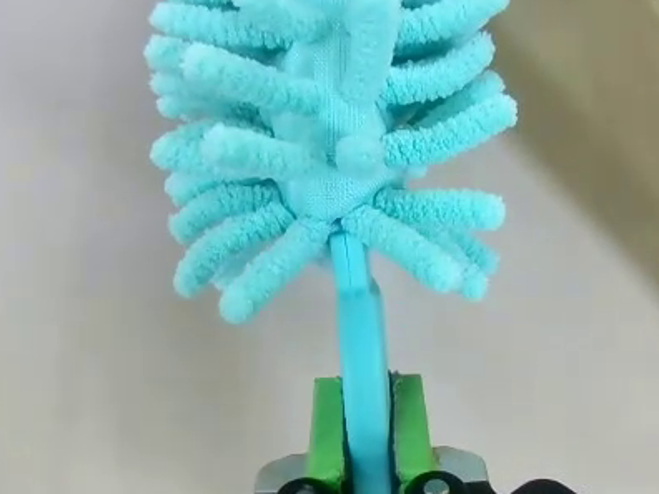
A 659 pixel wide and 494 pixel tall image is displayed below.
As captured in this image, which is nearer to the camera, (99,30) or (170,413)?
(99,30)

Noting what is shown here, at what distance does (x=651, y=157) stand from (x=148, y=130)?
250 mm

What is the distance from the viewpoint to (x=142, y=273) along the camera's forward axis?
0.779 feet

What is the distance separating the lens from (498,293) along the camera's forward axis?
0.273 metres

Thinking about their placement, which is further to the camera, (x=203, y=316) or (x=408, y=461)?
(x=203, y=316)

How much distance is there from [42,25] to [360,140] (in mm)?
178

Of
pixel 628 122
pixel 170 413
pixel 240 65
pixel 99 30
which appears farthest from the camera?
pixel 628 122

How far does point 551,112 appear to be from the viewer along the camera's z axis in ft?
0.889

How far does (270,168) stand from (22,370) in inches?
7.13

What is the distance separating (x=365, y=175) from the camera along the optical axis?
0.372 ft

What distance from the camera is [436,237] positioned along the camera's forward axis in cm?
12.7

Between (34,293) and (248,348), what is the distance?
9.3cm

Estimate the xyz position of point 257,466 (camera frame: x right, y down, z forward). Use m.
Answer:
(-0.033, 0.098, 0.256)

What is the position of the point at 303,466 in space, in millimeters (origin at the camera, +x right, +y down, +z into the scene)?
(-5, 44, 114)

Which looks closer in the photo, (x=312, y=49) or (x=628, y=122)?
(x=312, y=49)

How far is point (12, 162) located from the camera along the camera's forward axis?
0.221 meters

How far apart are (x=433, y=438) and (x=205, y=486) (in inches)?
4.28

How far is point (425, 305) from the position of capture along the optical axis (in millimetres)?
265

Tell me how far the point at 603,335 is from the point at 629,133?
106mm

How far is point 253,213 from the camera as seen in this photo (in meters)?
0.120

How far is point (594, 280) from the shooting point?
28.6cm

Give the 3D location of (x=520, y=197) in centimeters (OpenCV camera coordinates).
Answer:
(8.9, -2.3, 27.1)

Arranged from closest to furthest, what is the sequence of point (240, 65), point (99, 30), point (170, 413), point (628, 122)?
point (240, 65), point (99, 30), point (170, 413), point (628, 122)
